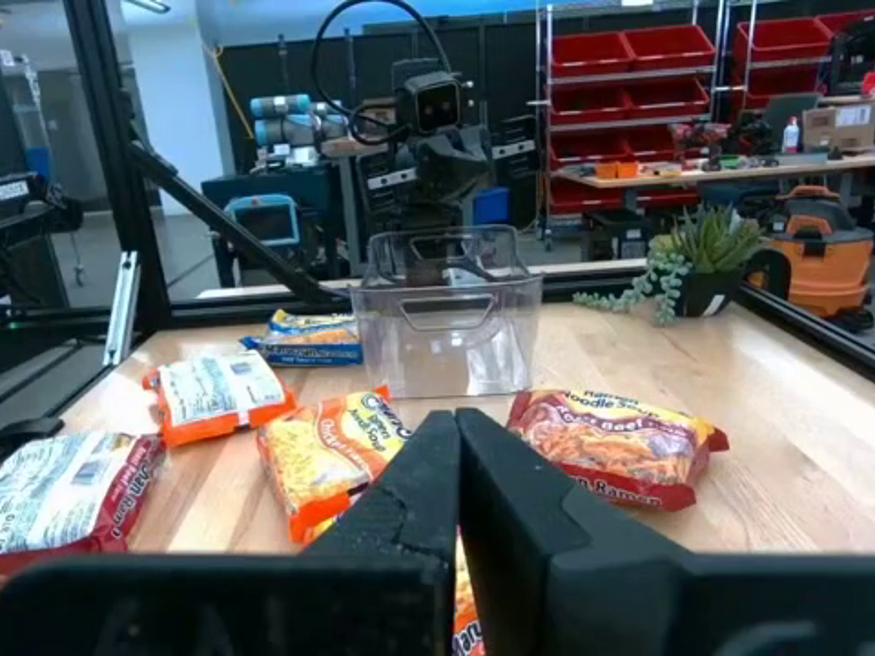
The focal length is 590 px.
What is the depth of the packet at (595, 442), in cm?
36.0
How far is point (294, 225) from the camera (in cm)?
272.7
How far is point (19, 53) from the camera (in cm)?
349.4
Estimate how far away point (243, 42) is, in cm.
393.2
